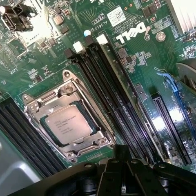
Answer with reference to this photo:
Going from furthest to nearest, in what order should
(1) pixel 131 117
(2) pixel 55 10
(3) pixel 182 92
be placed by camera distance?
(1) pixel 131 117 → (2) pixel 55 10 → (3) pixel 182 92

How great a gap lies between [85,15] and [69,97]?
7.7cm

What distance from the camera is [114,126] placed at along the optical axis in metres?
0.174

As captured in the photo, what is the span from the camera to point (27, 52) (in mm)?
162

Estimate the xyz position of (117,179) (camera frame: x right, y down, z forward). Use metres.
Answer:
(0.010, 0.042, 0.081)

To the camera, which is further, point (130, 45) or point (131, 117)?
point (131, 117)

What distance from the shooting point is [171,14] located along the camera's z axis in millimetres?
129

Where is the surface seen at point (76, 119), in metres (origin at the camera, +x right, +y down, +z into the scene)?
(-0.022, 0.023, 0.172)

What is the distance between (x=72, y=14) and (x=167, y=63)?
0.096m

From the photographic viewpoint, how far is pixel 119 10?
135 millimetres

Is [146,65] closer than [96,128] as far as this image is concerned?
Yes

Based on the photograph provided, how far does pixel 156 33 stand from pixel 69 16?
0.253ft

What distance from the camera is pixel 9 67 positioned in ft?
0.562

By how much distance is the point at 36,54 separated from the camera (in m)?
0.161

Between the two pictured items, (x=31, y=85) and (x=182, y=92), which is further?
(x=31, y=85)

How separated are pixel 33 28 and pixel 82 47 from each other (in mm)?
57

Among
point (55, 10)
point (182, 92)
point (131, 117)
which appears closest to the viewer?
point (182, 92)

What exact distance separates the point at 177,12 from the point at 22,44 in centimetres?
14.0

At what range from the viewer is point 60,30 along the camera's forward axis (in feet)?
0.487

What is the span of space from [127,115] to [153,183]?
0.092m

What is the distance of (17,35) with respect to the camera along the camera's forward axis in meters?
0.157

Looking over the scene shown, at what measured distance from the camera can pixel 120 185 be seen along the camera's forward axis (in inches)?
3.00

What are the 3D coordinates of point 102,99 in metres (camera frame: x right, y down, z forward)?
(0.005, 0.001, 0.163)
